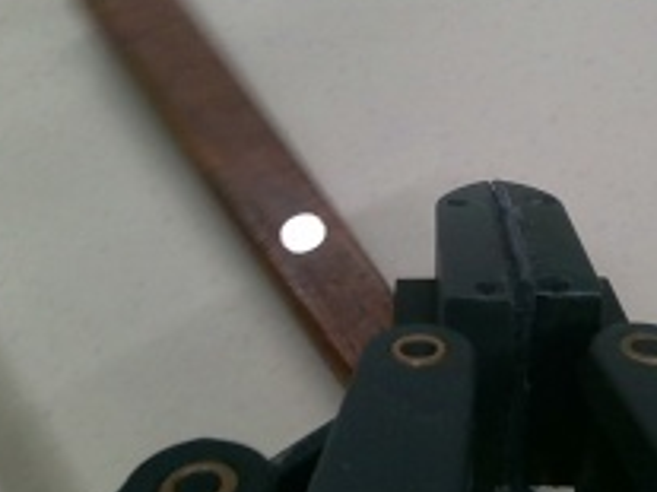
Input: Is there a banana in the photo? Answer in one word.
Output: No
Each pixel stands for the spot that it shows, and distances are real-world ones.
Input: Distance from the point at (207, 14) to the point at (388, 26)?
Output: 1.4 inches
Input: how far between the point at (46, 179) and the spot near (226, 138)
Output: 1.2 inches
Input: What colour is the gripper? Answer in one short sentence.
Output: The gripper is black.
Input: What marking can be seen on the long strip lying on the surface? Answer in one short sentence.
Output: It has a single white round spot on it.
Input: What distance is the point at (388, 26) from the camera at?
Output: 5.2 inches
